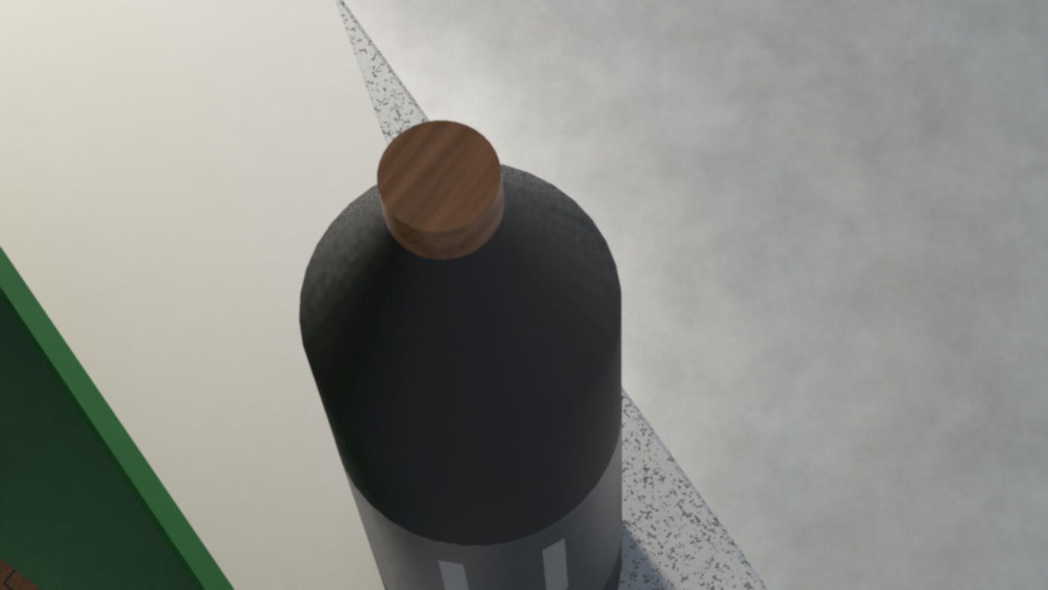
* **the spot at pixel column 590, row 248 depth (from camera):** 612 millimeters
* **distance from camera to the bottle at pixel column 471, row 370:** 585 millimeters
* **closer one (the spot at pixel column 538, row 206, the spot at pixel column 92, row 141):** the spot at pixel column 538, row 206
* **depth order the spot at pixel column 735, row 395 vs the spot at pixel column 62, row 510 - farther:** the spot at pixel column 735, row 395
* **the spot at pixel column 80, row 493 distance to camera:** 847 millimeters
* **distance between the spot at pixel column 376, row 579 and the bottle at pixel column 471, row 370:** 264 millimeters
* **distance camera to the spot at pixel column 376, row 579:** 832 millimeters
